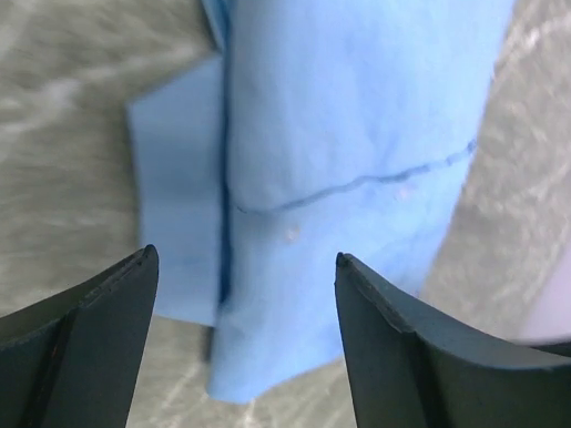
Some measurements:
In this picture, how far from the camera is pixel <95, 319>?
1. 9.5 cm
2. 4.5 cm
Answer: 1
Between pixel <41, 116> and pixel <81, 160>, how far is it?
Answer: 2.5 cm
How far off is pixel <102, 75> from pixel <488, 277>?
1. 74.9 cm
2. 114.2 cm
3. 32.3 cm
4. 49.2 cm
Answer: 4
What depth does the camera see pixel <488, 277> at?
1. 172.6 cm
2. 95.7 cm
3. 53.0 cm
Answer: 3
